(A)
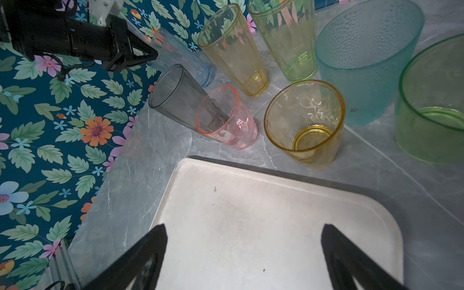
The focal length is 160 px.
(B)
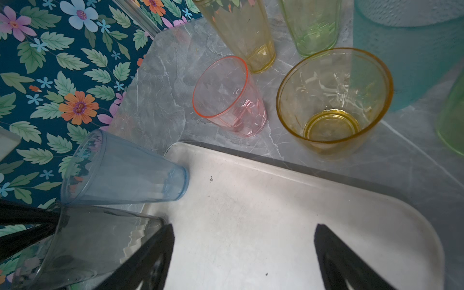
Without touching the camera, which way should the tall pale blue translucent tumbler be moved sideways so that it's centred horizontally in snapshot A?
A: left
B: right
A
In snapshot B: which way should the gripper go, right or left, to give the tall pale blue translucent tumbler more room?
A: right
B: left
A
